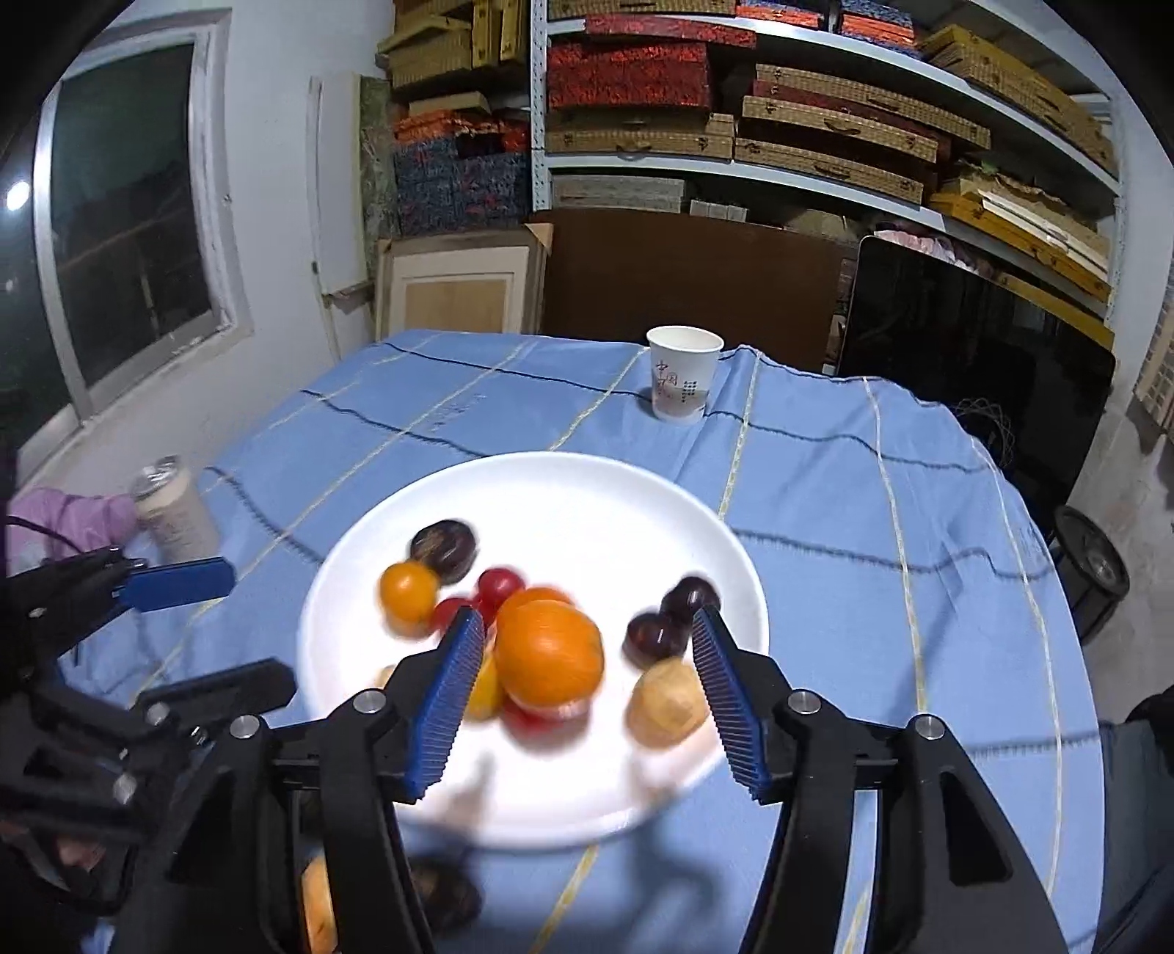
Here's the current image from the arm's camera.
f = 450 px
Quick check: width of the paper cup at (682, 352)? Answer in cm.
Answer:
It measures about 5.8 centimeters.
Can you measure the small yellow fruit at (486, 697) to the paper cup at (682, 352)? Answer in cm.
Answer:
I get 32.1 centimeters.
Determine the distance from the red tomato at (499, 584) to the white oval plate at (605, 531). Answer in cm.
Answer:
About 9.1 centimeters.
